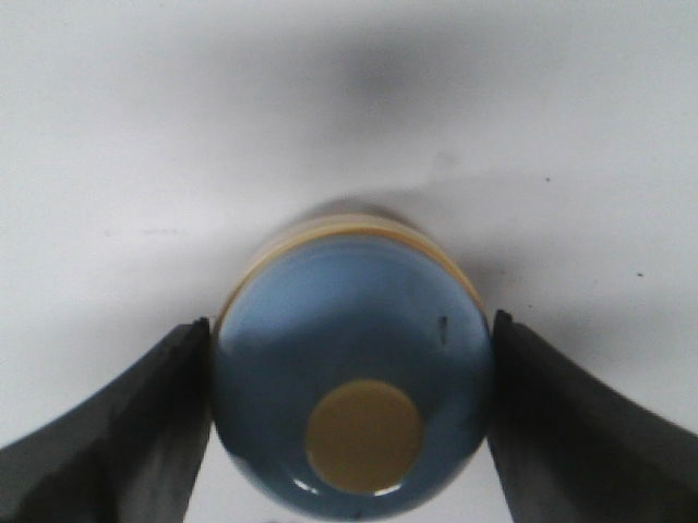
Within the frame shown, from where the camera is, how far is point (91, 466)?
0.227 feet

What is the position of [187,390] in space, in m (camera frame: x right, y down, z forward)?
(-0.031, 0.029, 0.101)

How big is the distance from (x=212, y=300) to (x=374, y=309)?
76 millimetres

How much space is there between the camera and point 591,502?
0.078 meters

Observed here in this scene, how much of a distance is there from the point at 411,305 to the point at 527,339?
1.01 inches

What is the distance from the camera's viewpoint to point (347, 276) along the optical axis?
96mm

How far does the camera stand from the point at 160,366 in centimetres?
9.4

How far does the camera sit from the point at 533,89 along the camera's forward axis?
0.150 meters

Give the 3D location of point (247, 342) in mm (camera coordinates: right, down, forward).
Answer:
(-19, 19, 97)

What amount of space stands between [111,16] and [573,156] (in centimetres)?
13.1

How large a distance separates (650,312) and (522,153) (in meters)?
0.062

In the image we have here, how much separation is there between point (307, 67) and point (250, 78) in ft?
0.052

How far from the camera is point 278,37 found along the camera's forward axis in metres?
0.145

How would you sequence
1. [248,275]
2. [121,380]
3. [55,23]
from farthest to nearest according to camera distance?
[55,23] → [248,275] → [121,380]

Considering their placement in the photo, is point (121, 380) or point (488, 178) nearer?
point (121, 380)

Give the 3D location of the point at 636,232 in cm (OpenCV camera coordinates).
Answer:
(8.3, -0.1, 15.7)

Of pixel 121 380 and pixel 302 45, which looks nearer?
pixel 121 380

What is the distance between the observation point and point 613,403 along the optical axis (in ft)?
0.265

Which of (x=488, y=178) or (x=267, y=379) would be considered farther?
(x=488, y=178)

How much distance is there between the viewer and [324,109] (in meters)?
0.149

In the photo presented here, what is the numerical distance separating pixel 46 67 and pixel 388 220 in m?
0.101

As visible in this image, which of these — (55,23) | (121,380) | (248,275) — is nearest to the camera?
(121,380)

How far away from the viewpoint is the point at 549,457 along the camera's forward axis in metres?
0.089
